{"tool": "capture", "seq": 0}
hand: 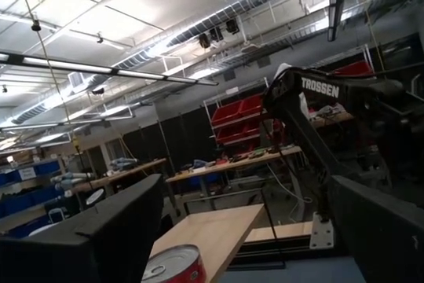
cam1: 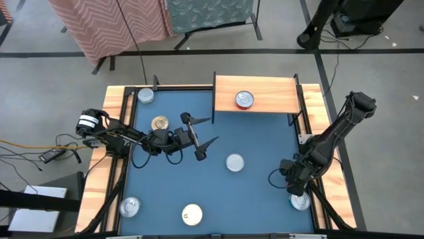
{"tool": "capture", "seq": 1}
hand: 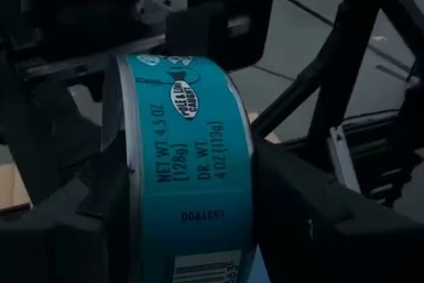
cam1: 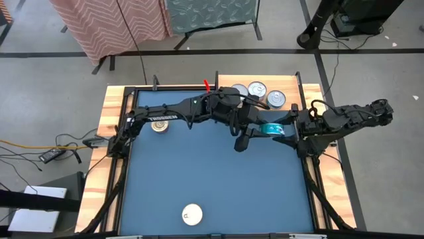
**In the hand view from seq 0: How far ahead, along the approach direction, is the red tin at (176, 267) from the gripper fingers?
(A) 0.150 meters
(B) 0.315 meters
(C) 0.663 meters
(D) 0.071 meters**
(A)

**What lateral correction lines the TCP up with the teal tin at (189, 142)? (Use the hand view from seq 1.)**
left: 0.004 meters

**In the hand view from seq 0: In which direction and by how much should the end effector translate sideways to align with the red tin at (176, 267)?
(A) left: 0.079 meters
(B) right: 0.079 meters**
(A)

